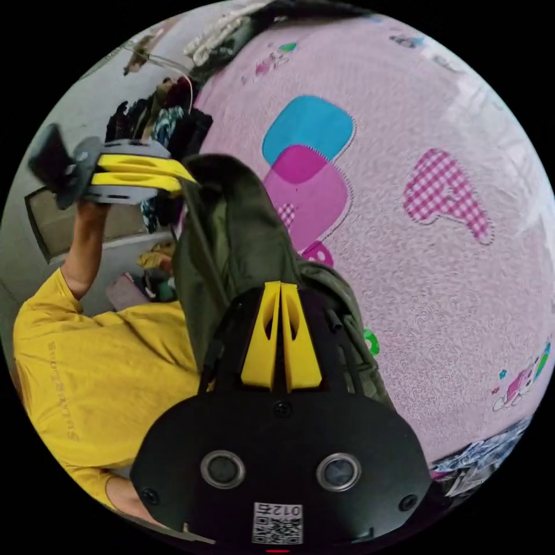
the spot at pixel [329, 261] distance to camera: 19.9 centimetres.
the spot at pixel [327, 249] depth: 19.9 centimetres.
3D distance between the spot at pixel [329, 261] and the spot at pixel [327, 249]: 1.6 centimetres.
